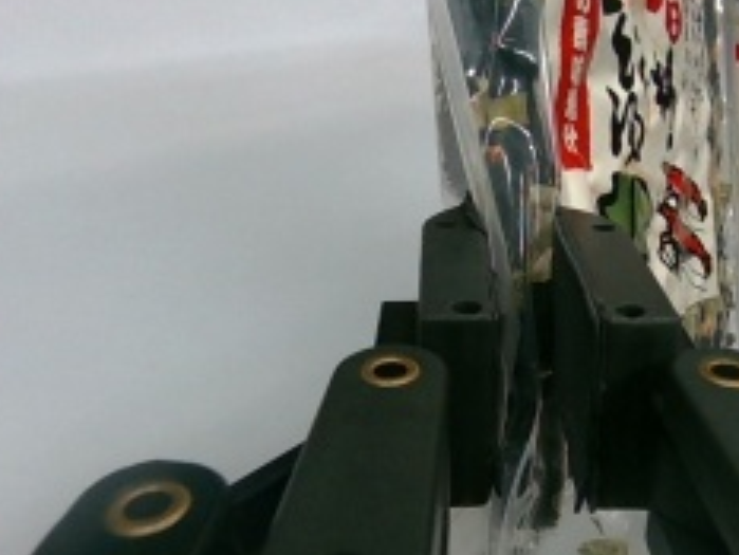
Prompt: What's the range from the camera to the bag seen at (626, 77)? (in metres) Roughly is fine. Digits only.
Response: 0.12

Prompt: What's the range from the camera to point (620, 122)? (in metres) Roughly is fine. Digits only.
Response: 0.12

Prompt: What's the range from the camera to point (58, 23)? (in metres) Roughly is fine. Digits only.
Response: 0.33

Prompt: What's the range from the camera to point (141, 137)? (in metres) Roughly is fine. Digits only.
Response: 0.30

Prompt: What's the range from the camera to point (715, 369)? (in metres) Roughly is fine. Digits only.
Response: 0.07

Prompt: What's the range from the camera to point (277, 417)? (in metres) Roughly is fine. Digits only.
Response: 0.22

